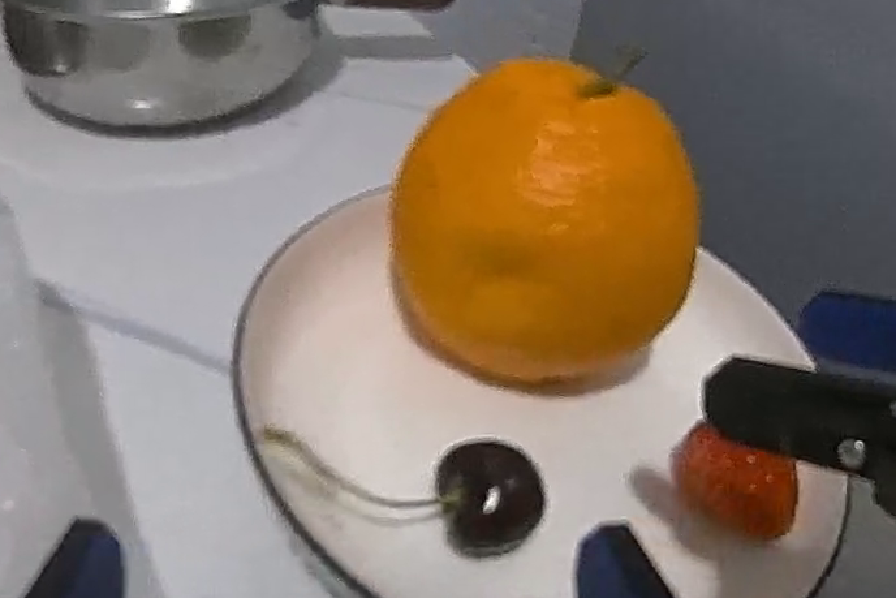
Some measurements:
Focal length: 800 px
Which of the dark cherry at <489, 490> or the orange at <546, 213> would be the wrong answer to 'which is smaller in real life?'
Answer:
The orange
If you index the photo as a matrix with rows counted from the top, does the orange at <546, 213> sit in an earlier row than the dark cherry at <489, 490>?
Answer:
Yes
